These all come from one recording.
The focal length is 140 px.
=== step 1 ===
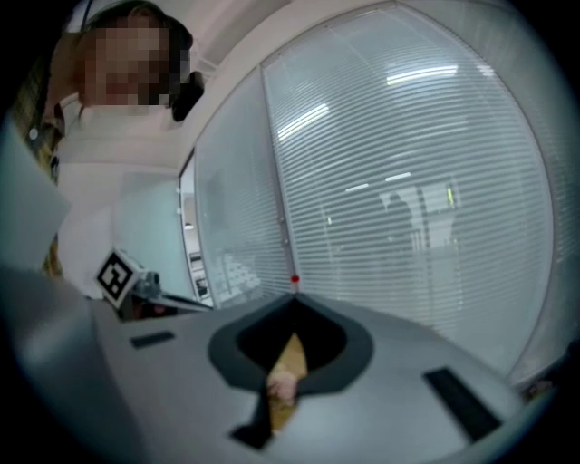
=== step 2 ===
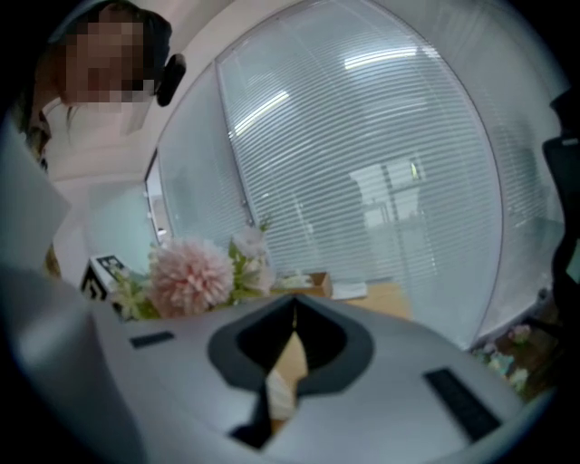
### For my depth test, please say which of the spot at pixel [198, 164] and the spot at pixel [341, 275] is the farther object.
The spot at pixel [198, 164].

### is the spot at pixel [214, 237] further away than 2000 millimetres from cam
No.

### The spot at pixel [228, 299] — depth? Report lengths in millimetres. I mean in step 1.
Approximately 960 millimetres.

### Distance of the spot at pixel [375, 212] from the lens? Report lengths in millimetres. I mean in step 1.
Approximately 389 millimetres.

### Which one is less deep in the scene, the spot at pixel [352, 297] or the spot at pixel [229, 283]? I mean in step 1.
The spot at pixel [352, 297].

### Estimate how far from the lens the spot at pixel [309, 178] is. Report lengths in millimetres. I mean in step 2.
Approximately 497 millimetres.

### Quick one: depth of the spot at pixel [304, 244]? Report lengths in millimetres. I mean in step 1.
Approximately 546 millimetres.

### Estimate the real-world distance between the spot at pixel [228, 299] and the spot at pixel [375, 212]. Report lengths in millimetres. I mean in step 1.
Approximately 1126 millimetres.

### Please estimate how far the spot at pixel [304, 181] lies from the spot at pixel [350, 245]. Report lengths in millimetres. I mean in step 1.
Approximately 300 millimetres.

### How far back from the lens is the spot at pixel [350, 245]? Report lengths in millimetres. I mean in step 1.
Approximately 445 millimetres.

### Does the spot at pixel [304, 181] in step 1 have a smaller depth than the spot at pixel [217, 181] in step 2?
Yes.

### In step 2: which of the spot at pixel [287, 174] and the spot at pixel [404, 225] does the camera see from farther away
The spot at pixel [287, 174].

